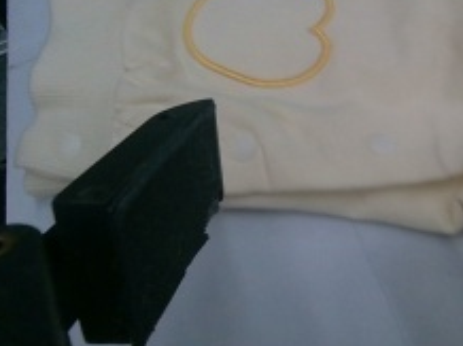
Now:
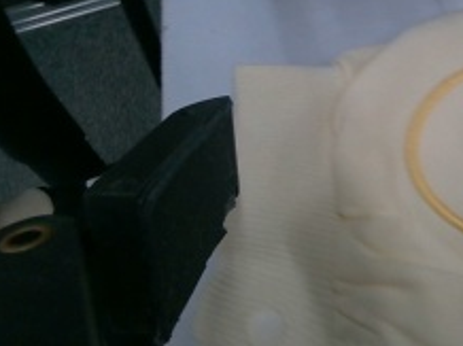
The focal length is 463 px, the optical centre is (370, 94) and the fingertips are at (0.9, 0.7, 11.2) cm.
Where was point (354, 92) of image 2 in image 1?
out of view
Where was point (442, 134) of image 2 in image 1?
[210, 18]
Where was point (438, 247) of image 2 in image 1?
[202, 85]
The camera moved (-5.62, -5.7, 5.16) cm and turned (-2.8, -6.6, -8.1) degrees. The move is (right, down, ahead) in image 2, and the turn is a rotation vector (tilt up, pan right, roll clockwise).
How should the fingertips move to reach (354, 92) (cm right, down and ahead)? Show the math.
Match in image 1: out of view, so can't triangulate
Depth by eye ≈ 15.3 cm
Right of the camera = (x - centre x) × depth / focal length = (354 - 370) × 15.3 / 463 = -0.5 cm
Down from the camera = (y - centre y) × depth / focal length = (92 - 94) × 15.3 / 463 = -0.1 cm
Offset = (right, down, depth) - fingertips = (-0.5, -0.1, 15.3) - (0.9, 0.7, 11.2) = (-1.4, -0.8, 4.1) cm
Between the fingers? no
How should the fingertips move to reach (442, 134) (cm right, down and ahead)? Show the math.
Match in image 1: (210, 18)
Lens distortion: small
Corrected for the turn = (210, 18) rotated by (2.8, 6.6, 8.1) degrees = (280, -20)
Disparity in x = 280 - 442 = -162 px
Pixels from centre = 280 - 370 = -90 px
Depth = (focal length × move right - pixels from centre × move ahead) / disparity = (463 × (-5.62) - (-90) × 5.16) / (-162) = (-2602.06 - (-464.4)) / (-162) = -2137.66 / (-162) = 13.2 cm
Right of the camera = (x - centre x) × depth / focal length = (442 - 370) × 13.2 / 463 = 2.1 cm
Down from the camera = (y - centre y) × depth / focal length = (134 - 94) × 13.2 / 463 = 1.1 cm
Offset = (right, down, depth) - fingertips = (2.1, 1.1, 13.2) - (0.9, 0.7, 11.2) = (1.2, 0.4, 2.0) cm
Between the fingers? no
